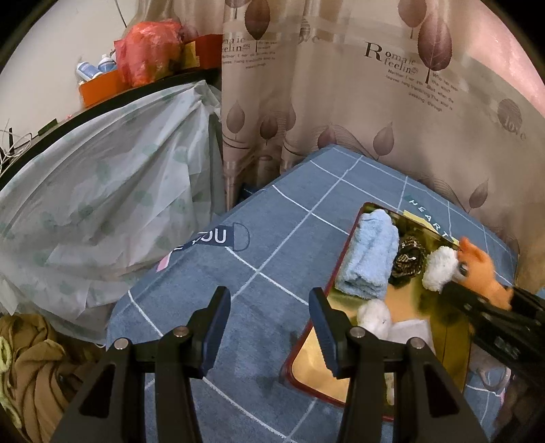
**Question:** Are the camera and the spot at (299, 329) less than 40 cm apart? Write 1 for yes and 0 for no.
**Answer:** 1

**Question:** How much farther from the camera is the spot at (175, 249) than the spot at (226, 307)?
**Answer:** Roughly 13.7 cm.

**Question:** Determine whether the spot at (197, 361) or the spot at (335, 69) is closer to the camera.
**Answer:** The spot at (197, 361).

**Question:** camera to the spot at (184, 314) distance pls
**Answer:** Roughly 18.9 cm.

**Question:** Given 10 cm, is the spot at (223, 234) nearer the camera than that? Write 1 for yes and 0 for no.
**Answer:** 0

